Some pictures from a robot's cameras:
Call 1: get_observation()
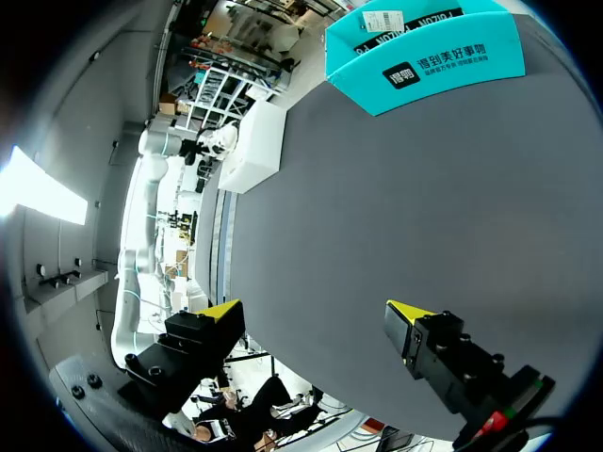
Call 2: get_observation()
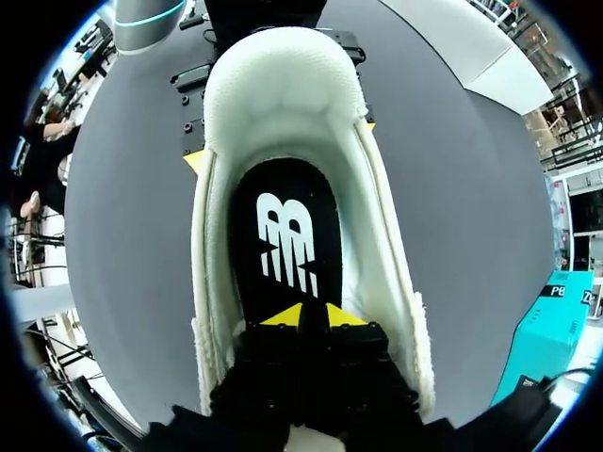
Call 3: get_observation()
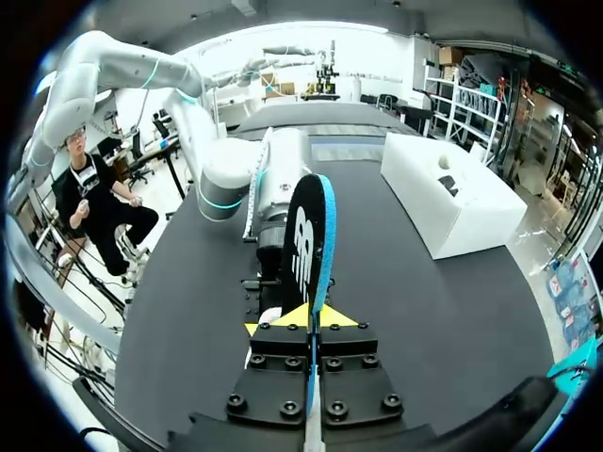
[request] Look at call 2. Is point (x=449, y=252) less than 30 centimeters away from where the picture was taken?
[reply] yes
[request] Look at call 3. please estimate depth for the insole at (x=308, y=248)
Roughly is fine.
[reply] roughly 11 centimeters
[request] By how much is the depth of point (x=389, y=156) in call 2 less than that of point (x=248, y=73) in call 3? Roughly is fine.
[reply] 83 centimeters
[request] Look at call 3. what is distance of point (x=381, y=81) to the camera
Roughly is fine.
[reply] roughly 317 centimeters
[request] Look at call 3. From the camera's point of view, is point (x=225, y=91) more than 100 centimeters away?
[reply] yes
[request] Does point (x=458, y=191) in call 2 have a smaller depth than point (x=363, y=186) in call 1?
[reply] yes
